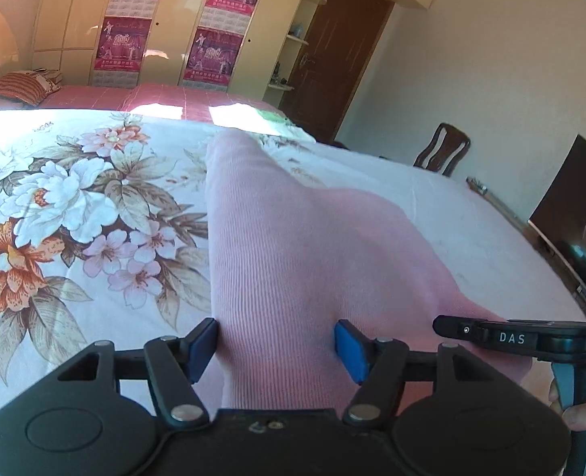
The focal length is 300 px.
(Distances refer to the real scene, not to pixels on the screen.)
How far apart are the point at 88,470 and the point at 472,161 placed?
2684 millimetres

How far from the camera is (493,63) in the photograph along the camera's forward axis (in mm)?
1796

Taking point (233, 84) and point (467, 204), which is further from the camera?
point (233, 84)

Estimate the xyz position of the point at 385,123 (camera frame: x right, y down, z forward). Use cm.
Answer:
(101.0, -124.7, 300.9)

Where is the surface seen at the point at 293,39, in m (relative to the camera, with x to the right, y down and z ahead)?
(0.028, -1.812, 2.306)

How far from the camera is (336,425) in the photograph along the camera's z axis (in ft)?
0.181

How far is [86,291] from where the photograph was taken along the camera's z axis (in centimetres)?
16.0

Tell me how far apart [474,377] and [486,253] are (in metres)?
0.493

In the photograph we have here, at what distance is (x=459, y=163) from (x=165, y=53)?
8.433 feet

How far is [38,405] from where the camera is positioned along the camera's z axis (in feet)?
0.142

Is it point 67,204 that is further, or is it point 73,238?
point 67,204

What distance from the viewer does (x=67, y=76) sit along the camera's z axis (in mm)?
1622

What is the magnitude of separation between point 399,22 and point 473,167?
6.556 ft

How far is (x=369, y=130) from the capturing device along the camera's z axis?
127.74 inches

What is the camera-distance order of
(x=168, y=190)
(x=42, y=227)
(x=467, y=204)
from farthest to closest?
(x=467, y=204)
(x=168, y=190)
(x=42, y=227)

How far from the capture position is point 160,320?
0.169 metres

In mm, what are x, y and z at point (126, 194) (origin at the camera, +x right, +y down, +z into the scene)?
(-157, -43, 253)

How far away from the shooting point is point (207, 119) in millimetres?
1248

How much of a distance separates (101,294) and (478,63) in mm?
2948

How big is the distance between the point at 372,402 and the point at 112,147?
1.230ft

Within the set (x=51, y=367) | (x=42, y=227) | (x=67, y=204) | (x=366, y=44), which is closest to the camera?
(x=51, y=367)

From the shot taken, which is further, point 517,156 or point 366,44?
point 366,44

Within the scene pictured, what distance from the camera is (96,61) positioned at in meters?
1.679
